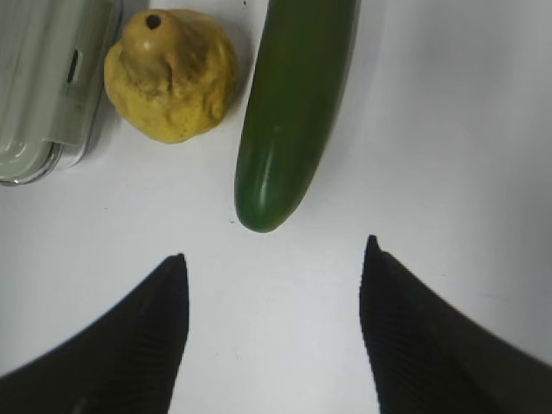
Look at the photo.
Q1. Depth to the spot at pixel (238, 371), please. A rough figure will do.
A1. It's about 26 cm away.

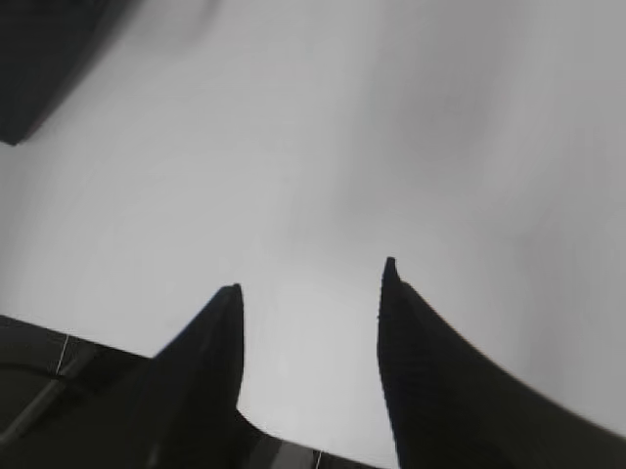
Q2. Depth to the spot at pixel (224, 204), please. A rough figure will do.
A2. It's about 30 cm away.

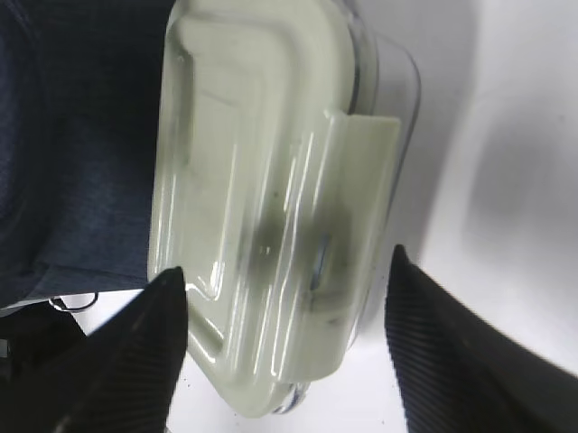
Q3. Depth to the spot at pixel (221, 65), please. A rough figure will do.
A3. It's about 14 cm away.

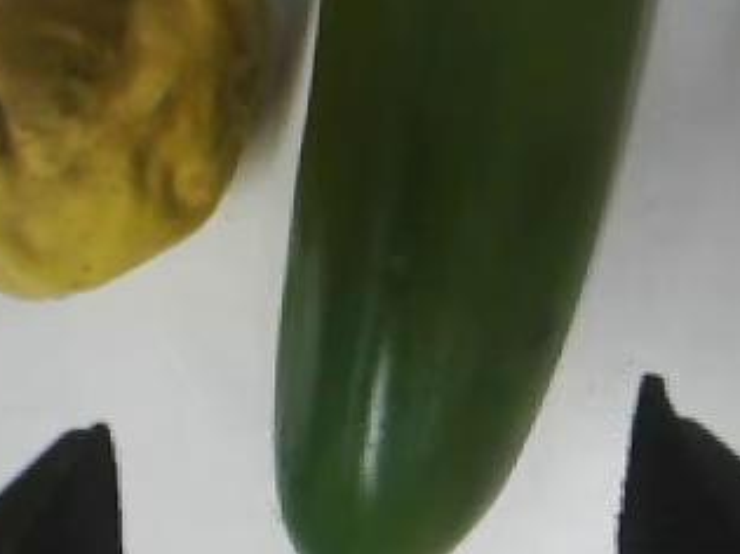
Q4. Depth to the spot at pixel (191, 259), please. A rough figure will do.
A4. It's about 21 cm away.

